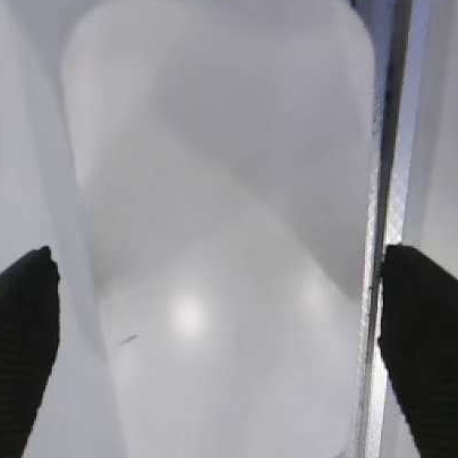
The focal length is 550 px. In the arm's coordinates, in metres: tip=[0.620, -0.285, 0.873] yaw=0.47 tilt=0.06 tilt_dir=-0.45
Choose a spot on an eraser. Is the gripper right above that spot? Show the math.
Eraser: pixel (221, 198)
Where the gripper would land: (215, 245)
Offset right in the picture: about 0.002 m
Offset up in the picture: about 0.013 m
Picture right, in the arm's axes = (cos(yaw), sin(yaw)) = (cos(0.47), sin(0.47)) = (0.892, 0.453)
Picture up, in the arm's axes = (-sin(yaw), cos(yaw)) = (-0.453, 0.892)
Move = offset right * picture right + offset up * picture up = 0.002 * (0.892, 0.453) + 0.013 * (-0.453, 0.892) = (-0.004, 0.013) m
New position = tip + move = (0.620, -0.285) + (-0.004, 0.013) = (0.616, -0.272) m
Length of the move = sqrt((-0.004)^2 + 0.013^2) = 0.014 m
Lined up (within 0.02 m)? 0.014 < 0.02, so yes
